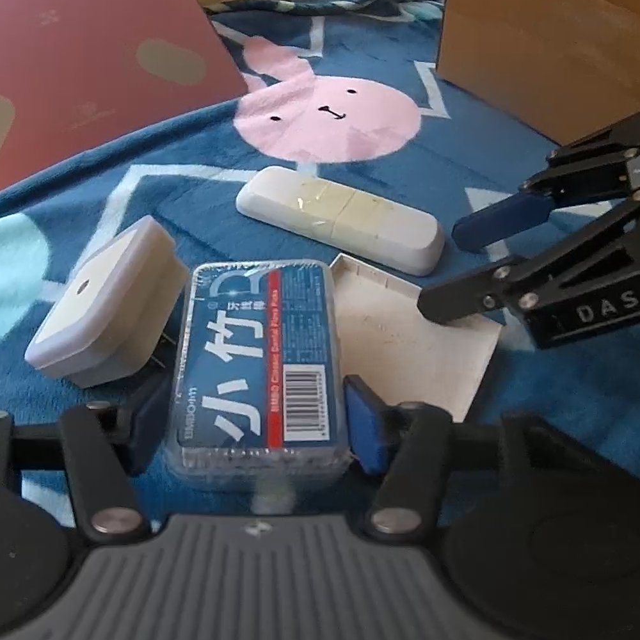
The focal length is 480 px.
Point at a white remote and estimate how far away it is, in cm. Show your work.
Pixel: (358, 221)
Endpoints: (247, 183), (441, 251)
Size in pixels = √((441 − 247)² + (251 − 183)²) = 206 px
True size ≈ 11.0 cm
Distance = focal length × true size / size in pixels = 480 × 11.0 / 206 = 25.6 cm
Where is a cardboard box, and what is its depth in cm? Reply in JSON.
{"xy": [557, 43], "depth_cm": 27.4}
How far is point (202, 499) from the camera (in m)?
0.150
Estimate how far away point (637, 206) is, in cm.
13.0
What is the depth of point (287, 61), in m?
0.420
